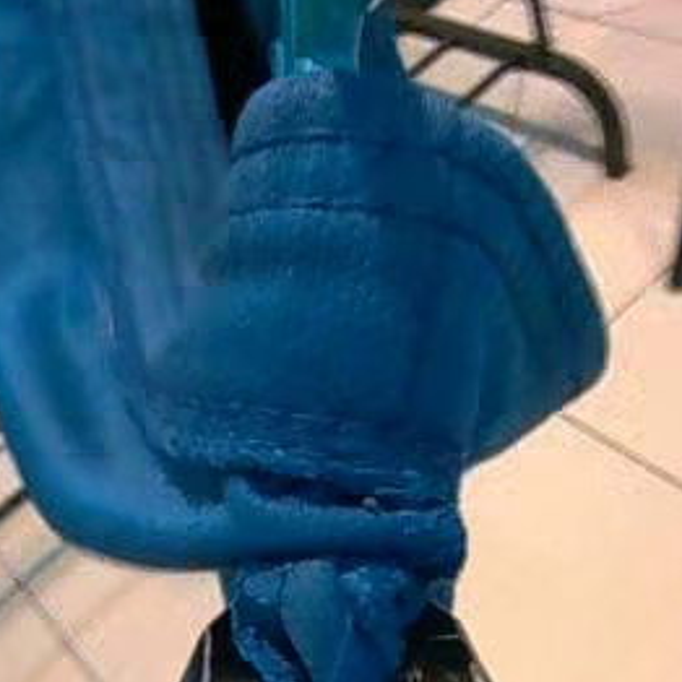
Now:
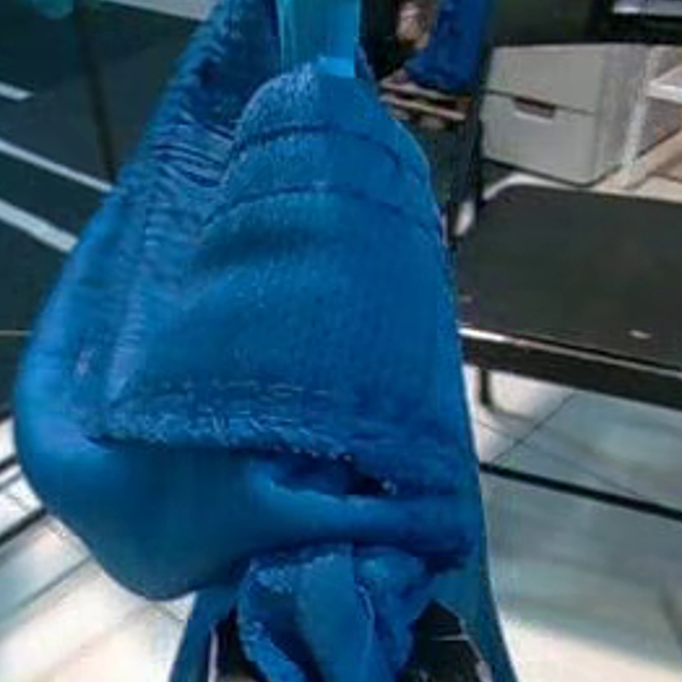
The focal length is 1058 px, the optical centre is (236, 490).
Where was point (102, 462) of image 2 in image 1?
moved
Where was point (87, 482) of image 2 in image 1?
moved
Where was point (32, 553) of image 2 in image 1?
hidden
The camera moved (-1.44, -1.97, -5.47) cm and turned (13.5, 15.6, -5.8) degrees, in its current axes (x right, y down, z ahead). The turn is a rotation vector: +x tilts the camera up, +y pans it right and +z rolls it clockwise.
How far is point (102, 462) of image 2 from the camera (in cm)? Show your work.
Match in image 1: it moved, so can't triangulate
Depth ≈ 11.7 cm
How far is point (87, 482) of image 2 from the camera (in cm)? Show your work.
Match in image 1: it moved, so can't triangulate
Depth ≈ 11.9 cm
